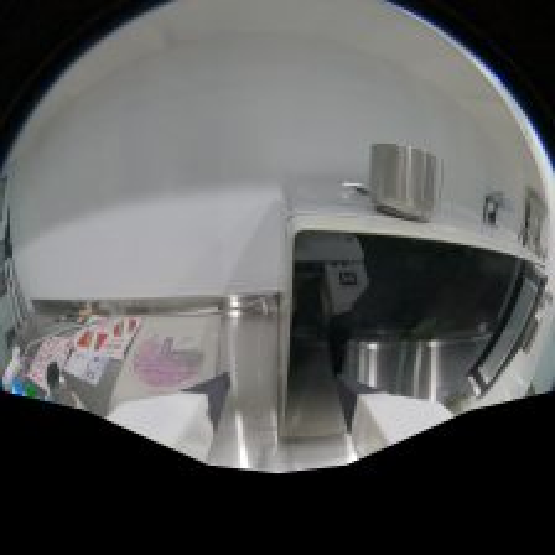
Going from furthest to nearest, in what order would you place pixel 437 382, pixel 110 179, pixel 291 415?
pixel 110 179
pixel 437 382
pixel 291 415

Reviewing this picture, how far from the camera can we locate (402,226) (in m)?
0.116

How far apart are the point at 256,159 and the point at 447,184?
0.554 m

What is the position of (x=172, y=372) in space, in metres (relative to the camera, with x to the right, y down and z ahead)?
(-0.201, 0.179, 0.350)

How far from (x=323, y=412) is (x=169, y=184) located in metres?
0.501

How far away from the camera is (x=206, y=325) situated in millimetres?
483

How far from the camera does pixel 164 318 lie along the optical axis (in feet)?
1.639

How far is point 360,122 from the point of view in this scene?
0.371m

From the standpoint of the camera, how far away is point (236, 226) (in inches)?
18.29

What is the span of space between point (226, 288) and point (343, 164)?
408 mm

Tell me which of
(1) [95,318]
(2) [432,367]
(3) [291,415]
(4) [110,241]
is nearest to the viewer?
(3) [291,415]

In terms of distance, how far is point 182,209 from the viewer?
0.429 m

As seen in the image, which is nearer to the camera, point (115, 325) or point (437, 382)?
point (437, 382)

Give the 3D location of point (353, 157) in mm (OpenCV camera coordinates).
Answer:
(171, -276, 414)

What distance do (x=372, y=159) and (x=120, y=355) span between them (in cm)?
55.0

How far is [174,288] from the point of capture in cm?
51.5

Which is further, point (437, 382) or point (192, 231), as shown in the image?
point (192, 231)

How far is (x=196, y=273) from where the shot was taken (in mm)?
505

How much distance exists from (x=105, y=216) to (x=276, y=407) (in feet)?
1.884

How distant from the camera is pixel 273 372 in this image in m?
0.369

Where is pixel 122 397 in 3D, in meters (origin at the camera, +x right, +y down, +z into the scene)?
(-0.287, 0.220, 0.273)

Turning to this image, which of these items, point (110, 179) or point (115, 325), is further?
point (115, 325)

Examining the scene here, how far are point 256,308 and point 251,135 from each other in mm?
412
